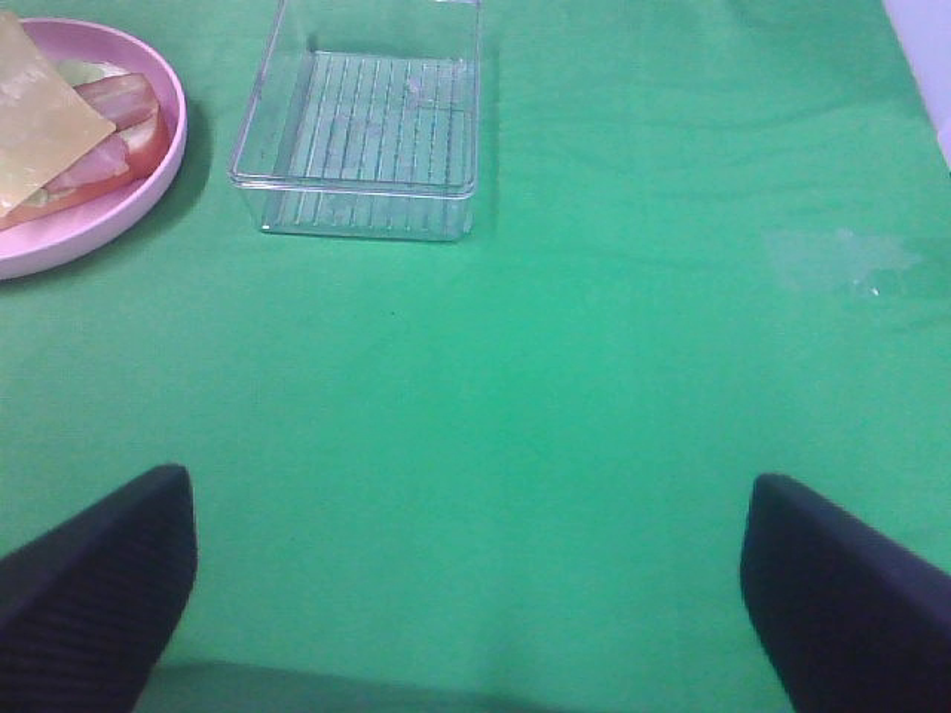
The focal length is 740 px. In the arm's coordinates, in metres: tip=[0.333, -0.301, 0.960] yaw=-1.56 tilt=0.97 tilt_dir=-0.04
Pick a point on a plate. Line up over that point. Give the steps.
Plate: at (34, 245)
Going straight down, the gripper lands: below the picture
Error right in the picture ≈ -0.221 m
Error up in the picture ≈ 0.231 m
Picture right, in the arm's axes = (cos(yaw), sin(yaw)) = (cos(-1.56), sin(-1.56)) = (0.011, -1.000)
Picture up, in the arm's axes = (-sin(yaw), cos(yaw)) = (1.000, 0.011)
Move = error right * picture right + error up * picture up = -0.221 * (0.011, -1.000) + 0.231 * (1.000, 0.011) = (0.229, 0.224) m
New position = tip + move = (0.333, -0.301) + (0.229, 0.224) = (0.562, -0.077) m
Length of the move = sqrt(0.229^2 + 0.224^2) = 0.320 m
Lined up before moving (within 0.02 m)? 0.320 >= 0.02, so no
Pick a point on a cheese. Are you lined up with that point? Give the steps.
Cheese: at (51, 127)
Going straight down, the gripper lands: below the picture
Error right in the picture ≈ -0.223 m
Error up in the picture ≈ 0.297 m
Picture right, in the arm's axes = (cos(yaw), sin(yaw)) = (cos(-1.56), sin(-1.56)) = (0.011, -1.000)
Picture up, in the arm's axes = (-sin(yaw), cos(yaw)) = (1.000, 0.011)
Move = error right * picture right + error up * picture up = -0.223 * (0.011, -1.000) + 0.297 * (1.000, 0.011) = (0.295, 0.226) m
New position = tip + move = (0.333, -0.301) + (0.295, 0.226) = (0.628, -0.075) m
Length of the move = sqrt(0.295^2 + 0.226^2) = 0.372 m
Lined up (within 0.02 m)? 0.372 >= 0.02, so no
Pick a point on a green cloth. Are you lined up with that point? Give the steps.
Green cloth: at (473, 456)
Going straight down, the gripper lands: below the picture
Error right in the picture ≈ 0.019 m
Error up in the picture ≈ 0.111 m
Picture right, in the arm's axes = (cos(yaw), sin(yaw)) = (cos(-1.56), sin(-1.56)) = (0.011, -1.000)
Picture up, in the arm's axes = (-sin(yaw), cos(yaw)) = (1.000, 0.011)
Move = error right * picture right + error up * picture up = 0.019 * (0.011, -1.000) + 0.111 * (1.000, 0.011) = (0.111, -0.018) m
New position = tip + move = (0.333, -0.301) + (0.111, -0.018) = (0.444, -0.319) m
Length of the move = sqrt(0.111^2 + (-0.018)^2) = 0.112 m
Lined up (within 0.02 m)? 0.112 >= 0.02, so no
